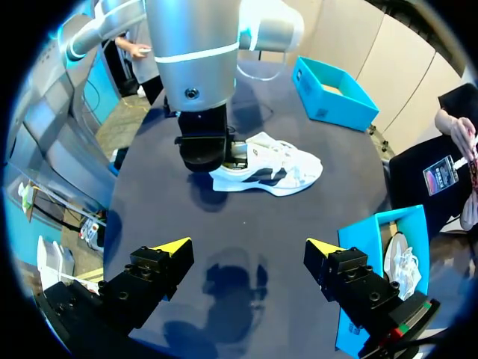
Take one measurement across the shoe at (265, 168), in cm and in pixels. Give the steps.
True span ≈ 12.6 cm
Edge pixels: (264, 189), (269, 136)
Span in the image = √((269 - 264)² + (189 - 136)²) = 53 px
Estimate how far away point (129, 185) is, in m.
0.358
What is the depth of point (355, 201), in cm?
39.7
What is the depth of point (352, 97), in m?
0.582
